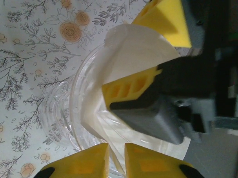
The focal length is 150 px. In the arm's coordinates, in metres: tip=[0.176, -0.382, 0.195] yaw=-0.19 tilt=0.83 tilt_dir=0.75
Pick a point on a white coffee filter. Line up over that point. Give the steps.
White coffee filter: pixel (138, 54)
Spot straight below the gripper: (56, 133)
Offset right in the image ≈ 0.023 m
Offset up in the image ≈ 0.067 m
Image right, in the arm's axes = (cos(yaw), sin(yaw)) = (cos(-0.19), sin(-0.19)) = (0.982, -0.189)
Image up, in the arm's axes = (-sin(yaw), cos(yaw)) = (0.189, 0.982)
Move = offset right × image right + offset up × image up = 0.023 × (0.982, -0.189) + 0.067 × (0.189, 0.982) = (0.035, 0.061) m
Goal = tip + move = (0.176, -0.382) + (0.035, 0.061) = (0.211, -0.321) m
Length of the move = √(0.035² + 0.061²) = 0.070 m
Already lined up (within 0.02 m)? 0.070 ≥ 0.02, so no
